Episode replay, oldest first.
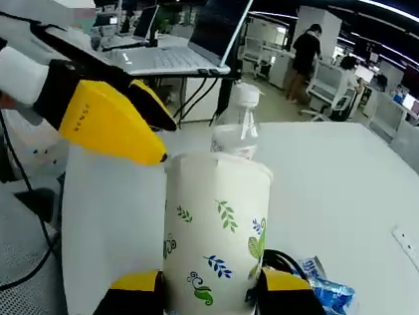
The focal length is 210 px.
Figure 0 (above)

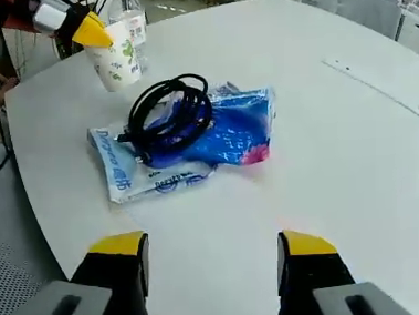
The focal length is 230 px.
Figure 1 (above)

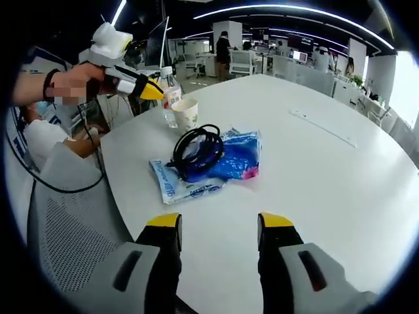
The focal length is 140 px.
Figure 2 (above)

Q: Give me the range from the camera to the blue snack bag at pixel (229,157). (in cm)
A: 26.3 cm
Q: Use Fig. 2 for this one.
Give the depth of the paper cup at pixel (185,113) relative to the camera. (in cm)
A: 30.2 cm
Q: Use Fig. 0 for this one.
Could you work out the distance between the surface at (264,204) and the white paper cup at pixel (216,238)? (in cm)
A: 3.0 cm
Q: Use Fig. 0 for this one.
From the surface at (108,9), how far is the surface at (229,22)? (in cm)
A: 492.2 cm
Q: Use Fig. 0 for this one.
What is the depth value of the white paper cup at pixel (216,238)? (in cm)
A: 8.4 cm
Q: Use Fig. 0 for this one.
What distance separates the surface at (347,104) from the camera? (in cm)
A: 248.4 cm
